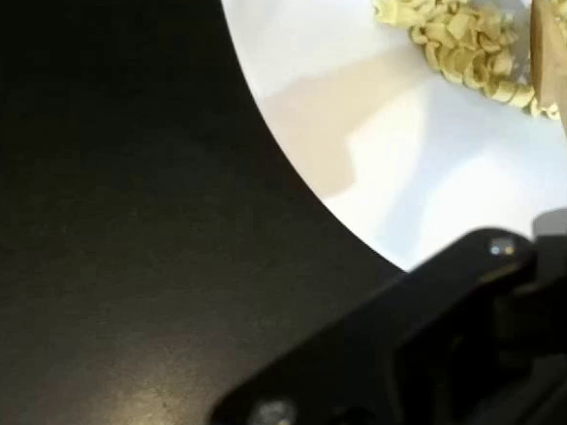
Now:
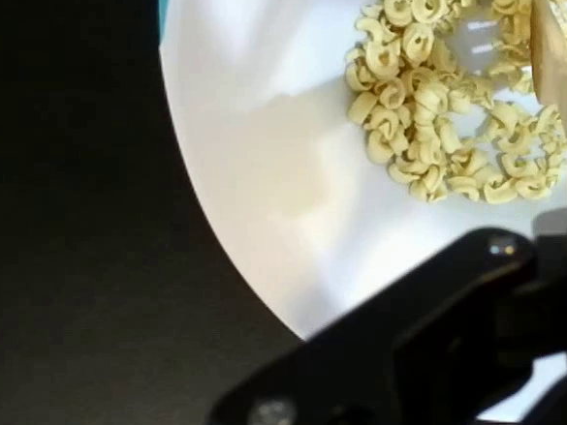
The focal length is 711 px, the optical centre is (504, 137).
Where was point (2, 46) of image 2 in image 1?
out of view
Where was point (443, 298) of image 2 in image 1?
on the gripper
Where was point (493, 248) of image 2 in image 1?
on the gripper
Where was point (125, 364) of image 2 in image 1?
[159, 277]
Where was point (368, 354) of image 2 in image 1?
on the gripper
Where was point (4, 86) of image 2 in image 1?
out of view
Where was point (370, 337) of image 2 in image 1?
on the gripper
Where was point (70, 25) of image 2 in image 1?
out of view
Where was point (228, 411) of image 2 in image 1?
on the gripper
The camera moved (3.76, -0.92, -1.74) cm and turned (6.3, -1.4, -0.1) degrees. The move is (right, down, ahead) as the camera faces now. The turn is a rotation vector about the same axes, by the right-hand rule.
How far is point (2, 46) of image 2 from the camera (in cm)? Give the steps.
Same point in image 1: out of view, so can't triangulate
Depth ~ 43.0 cm
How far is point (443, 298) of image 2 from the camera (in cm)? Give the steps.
Same point in image 1: it moves with the camera, so can't triangulate
Depth ~ 10.6 cm
